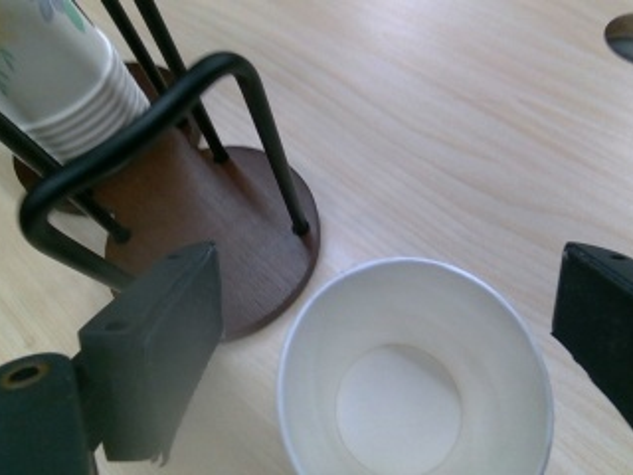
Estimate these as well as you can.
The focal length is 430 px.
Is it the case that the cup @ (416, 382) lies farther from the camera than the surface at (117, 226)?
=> No
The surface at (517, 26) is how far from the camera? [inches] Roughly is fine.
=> Approximately 11 inches
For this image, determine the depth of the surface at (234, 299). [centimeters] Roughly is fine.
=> Approximately 20 centimeters
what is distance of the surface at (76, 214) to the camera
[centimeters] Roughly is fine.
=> Approximately 25 centimeters
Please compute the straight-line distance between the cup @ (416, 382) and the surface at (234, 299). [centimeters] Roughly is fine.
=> Approximately 9 centimeters
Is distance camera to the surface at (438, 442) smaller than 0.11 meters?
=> No
